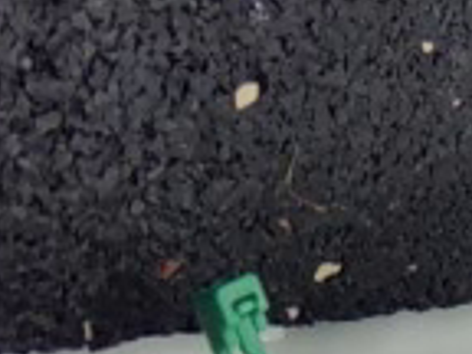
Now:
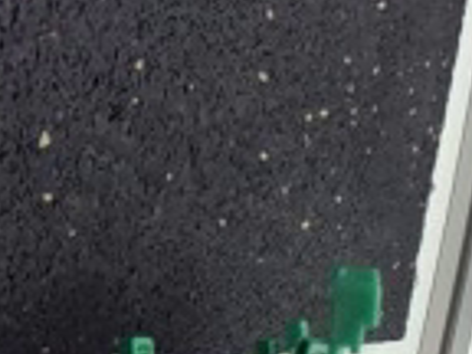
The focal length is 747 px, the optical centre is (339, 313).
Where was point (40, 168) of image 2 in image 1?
[418, 5]
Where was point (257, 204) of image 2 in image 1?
out of view
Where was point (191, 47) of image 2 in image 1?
out of view
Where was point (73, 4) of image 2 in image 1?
out of view
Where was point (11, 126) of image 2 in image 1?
out of view
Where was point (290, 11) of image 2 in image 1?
out of view
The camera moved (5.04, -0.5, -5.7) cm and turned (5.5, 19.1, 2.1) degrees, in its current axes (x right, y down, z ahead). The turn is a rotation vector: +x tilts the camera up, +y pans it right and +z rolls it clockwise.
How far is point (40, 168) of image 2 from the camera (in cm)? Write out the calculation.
Same point in image 1: (418, 5)
Lens distortion: too large to triangulate
Depth: about 19.1 cm
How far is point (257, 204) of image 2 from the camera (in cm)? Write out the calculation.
Same point in image 1: out of view, so can't triangulate
Depth: about 29.0 cm
